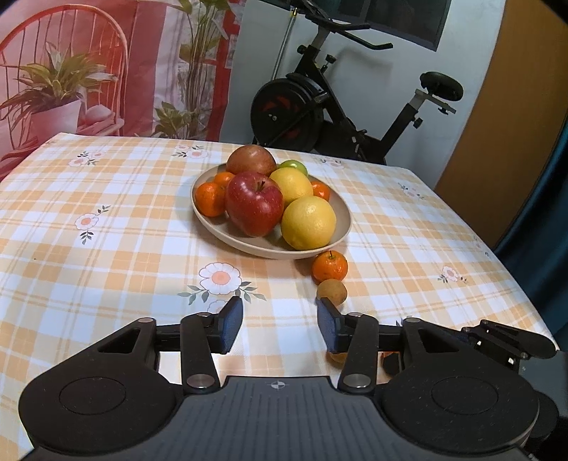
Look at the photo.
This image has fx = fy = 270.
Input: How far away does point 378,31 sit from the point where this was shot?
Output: 104.3 cm
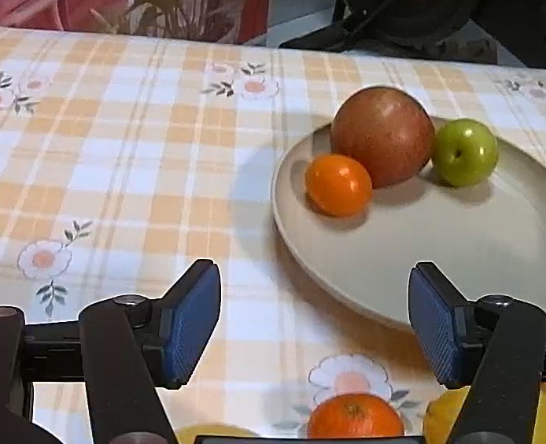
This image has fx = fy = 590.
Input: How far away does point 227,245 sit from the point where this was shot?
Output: 33.9 cm
